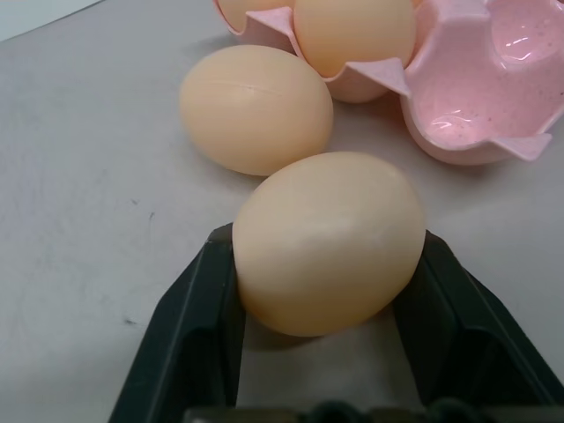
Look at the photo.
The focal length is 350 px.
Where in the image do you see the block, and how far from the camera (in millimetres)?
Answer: I can't find the block in this picture.
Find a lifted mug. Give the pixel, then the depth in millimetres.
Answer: No lifted mug in view, so I can't say.
i need the depth for the egg carton at column 493, row 79
Reply in plain English.
Answer: Seen from the camera, the egg carton at column 493, row 79 lies at a depth of 115 mm.
